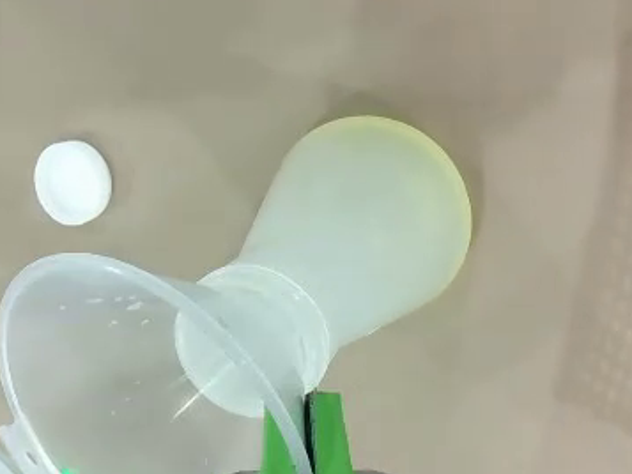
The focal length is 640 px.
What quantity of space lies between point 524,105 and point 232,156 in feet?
0.52

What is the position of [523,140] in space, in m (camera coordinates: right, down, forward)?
(0.102, -0.048, 0.302)

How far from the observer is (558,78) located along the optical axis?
0.945ft

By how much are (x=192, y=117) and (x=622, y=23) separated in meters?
0.23

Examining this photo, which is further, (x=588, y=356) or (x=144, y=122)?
(x=144, y=122)

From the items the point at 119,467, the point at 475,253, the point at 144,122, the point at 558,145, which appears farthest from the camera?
the point at 144,122

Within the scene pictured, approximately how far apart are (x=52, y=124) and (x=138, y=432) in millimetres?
281

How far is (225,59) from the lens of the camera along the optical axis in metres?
0.34

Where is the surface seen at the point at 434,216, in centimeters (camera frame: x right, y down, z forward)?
(5.3, -0.9, 28.3)

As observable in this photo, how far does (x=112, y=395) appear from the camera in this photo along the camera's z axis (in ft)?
0.55

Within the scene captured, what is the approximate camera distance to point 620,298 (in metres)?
0.31

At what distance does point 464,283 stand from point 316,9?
0.532ft

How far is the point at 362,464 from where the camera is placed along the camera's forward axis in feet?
1.26

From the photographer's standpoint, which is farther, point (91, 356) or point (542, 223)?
point (542, 223)

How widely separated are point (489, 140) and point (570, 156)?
0.136 ft

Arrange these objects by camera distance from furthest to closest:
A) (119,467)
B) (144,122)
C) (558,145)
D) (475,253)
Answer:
1. (144,122)
2. (475,253)
3. (558,145)
4. (119,467)

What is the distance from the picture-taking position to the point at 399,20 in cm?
30.5

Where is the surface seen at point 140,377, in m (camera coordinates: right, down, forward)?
(-0.049, 0.039, 0.171)

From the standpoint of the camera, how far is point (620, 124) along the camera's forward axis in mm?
284

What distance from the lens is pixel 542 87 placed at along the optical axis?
0.959ft

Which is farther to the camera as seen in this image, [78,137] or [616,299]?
[78,137]

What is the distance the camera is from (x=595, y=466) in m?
0.33

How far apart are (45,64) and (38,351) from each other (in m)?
0.28
